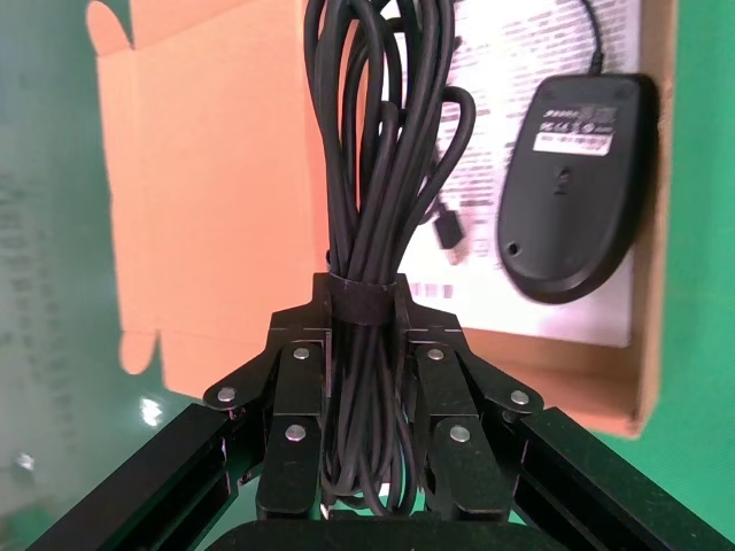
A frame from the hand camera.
camera depth of the mouse: 9 inches
measured depth of the box: 10 inches
approx. length of the mouse: 4 inches
direct distance the box at x=579, y=379–the mouse at x=570, y=183: 4 inches
